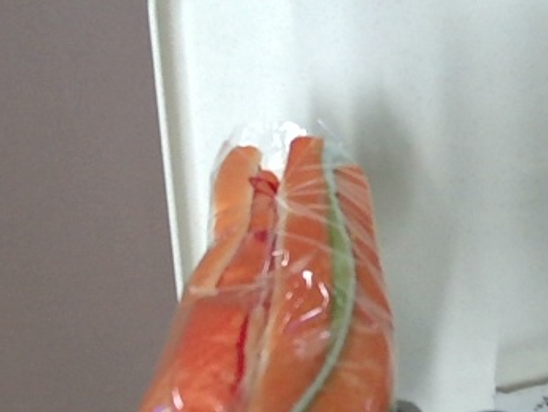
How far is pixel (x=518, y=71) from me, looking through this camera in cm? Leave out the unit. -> 22.9
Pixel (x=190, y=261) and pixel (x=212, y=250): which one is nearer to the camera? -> pixel (x=212, y=250)
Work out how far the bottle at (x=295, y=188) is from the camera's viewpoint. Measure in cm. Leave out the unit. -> No bottle visible.
